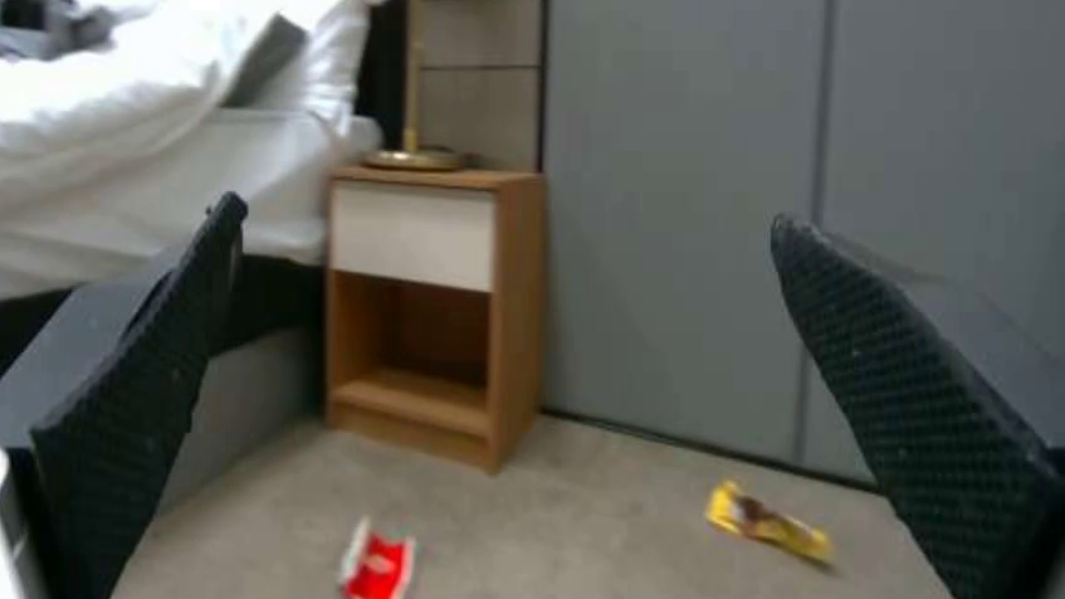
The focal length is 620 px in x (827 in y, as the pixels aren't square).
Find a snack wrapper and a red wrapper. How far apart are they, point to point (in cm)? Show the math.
Snack wrapper: pixel (732, 510), depth ≈ 102.3 cm
Red wrapper: pixel (375, 566), depth ≈ 86.0 cm
Difference across the image ≈ 57.3 cm
Depth difference = 102.3 − 86.0 = 16.3 cm
Total distance = √(difference across the image² + depth difference²) = √(57.3² + 16.3²) = 59.6 cm
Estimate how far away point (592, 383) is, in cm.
137.6
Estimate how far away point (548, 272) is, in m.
1.397
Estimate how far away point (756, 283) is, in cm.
121.0
